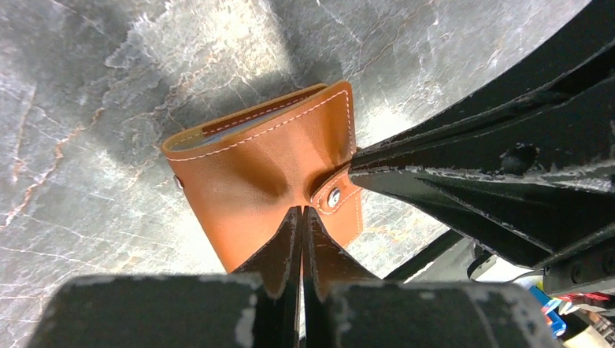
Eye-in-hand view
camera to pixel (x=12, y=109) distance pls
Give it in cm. ~10.2 centimetres
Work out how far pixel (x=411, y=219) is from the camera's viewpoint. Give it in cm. ~25.6 centimetres
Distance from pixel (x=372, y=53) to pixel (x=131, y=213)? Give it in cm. ~12.5 centimetres
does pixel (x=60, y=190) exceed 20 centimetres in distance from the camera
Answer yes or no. no
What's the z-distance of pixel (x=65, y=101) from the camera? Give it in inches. ~4.2 inches
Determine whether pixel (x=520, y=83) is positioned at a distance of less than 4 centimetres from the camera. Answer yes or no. no
